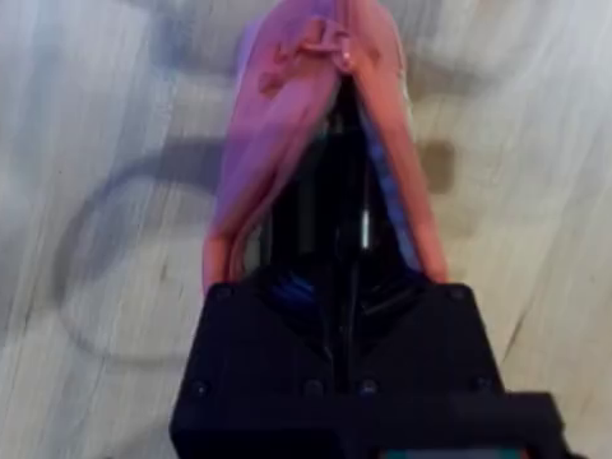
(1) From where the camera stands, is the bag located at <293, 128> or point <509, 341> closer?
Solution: the bag located at <293, 128>
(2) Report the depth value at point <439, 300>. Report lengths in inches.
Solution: 6.2 in
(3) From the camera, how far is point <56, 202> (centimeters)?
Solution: 25.4 cm
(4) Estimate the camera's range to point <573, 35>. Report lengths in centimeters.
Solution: 24.8 cm
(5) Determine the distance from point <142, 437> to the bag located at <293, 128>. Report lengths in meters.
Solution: 0.214 m
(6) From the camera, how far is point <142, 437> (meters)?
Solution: 0.286 m
